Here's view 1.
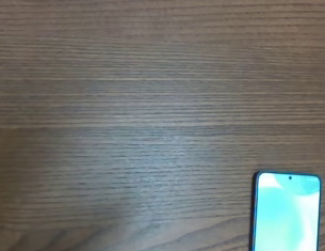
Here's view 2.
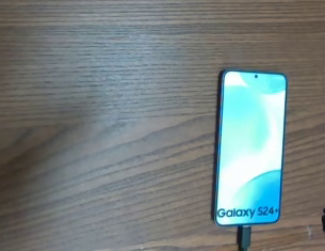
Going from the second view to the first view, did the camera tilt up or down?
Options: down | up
up
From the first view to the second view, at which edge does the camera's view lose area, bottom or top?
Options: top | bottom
top
